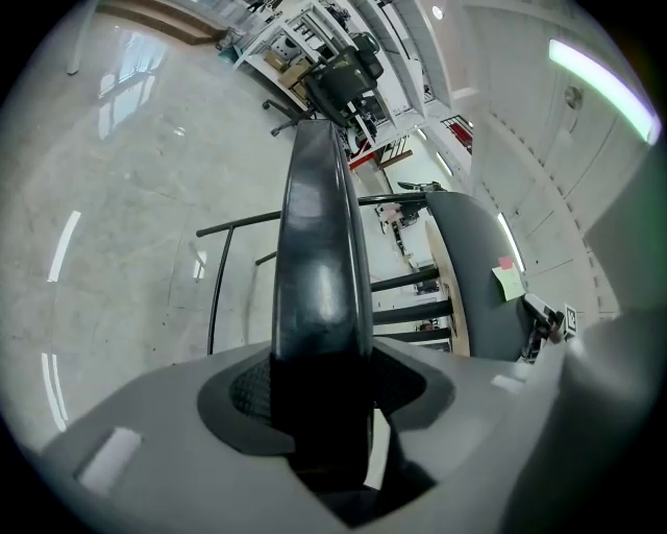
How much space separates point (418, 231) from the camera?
4818 millimetres

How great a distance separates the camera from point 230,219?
655mm

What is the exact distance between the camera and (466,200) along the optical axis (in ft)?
0.973

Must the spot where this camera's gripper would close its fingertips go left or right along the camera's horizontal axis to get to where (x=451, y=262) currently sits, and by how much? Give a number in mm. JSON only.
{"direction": "right", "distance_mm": 261}

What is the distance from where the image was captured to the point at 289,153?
1162 mm

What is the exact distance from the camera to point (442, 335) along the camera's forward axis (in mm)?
912

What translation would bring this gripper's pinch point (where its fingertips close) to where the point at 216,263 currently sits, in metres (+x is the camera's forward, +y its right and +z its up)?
(0.454, -0.461, 0.061)

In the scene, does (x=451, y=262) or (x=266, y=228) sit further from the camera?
(x=266, y=228)

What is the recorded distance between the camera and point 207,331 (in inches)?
18.37

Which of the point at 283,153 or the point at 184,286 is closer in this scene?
the point at 184,286

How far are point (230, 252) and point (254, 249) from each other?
12.5 centimetres

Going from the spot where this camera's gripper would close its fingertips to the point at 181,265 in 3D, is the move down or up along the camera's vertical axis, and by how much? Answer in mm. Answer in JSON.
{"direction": "up", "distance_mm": 52}

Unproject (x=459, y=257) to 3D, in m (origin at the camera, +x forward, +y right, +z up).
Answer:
(0.280, 0.280, 0.017)

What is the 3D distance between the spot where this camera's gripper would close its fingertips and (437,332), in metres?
1.195

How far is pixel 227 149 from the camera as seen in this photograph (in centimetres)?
69.7

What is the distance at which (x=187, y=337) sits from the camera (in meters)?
0.406

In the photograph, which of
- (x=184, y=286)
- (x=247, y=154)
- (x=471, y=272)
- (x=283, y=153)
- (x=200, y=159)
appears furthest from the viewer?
(x=283, y=153)

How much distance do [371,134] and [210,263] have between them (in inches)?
98.55

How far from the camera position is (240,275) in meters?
0.631

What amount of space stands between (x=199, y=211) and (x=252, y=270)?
1.163 feet

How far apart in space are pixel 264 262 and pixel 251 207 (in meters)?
0.319

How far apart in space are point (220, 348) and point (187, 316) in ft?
0.550

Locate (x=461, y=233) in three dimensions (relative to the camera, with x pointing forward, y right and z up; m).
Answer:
(0.285, 0.296, 0.071)

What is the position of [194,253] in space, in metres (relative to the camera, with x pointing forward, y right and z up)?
(0.501, -0.514, 0.043)

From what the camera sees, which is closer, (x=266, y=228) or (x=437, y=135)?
(x=266, y=228)

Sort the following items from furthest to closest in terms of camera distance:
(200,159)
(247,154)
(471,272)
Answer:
(247,154), (200,159), (471,272)

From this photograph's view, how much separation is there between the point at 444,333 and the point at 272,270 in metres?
1.201
